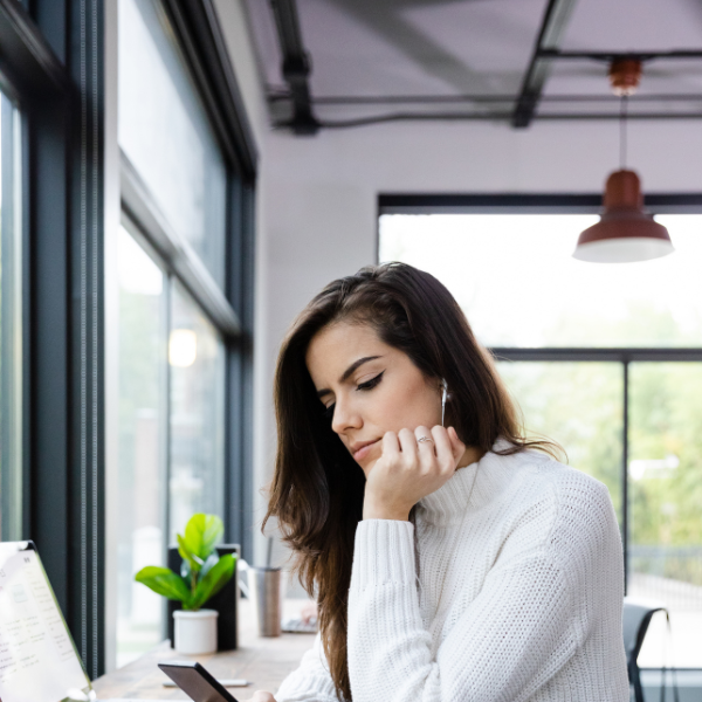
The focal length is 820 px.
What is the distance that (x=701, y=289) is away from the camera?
4.27 m

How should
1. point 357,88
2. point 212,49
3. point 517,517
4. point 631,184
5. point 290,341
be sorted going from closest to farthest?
1. point 517,517
2. point 290,341
3. point 212,49
4. point 631,184
5. point 357,88

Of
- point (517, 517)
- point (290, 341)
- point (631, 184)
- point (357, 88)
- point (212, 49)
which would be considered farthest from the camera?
point (357, 88)

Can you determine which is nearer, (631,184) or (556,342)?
(631,184)

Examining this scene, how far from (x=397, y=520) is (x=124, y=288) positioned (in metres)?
1.22

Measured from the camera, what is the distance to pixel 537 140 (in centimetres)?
420

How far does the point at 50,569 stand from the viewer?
144cm

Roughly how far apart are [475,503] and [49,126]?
1.02 meters

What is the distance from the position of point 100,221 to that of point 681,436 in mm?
3526

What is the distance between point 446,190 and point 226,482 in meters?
1.84

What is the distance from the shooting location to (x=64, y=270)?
4.85 ft

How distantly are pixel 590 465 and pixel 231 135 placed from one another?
95.1 inches

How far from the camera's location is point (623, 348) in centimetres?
419

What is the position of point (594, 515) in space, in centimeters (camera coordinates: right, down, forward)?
(32, 22, 109)

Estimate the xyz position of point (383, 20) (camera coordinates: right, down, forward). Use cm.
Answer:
(16, -162, 400)

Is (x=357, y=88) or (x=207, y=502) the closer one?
(x=207, y=502)

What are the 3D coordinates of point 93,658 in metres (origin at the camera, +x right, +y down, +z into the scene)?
(-0.47, 0.55, 1.47)

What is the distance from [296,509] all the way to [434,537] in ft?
0.99

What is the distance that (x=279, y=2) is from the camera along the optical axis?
3008mm

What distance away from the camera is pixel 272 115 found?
4.21 meters

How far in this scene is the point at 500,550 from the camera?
115 centimetres

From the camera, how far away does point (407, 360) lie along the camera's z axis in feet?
4.13

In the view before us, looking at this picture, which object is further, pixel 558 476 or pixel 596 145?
pixel 596 145
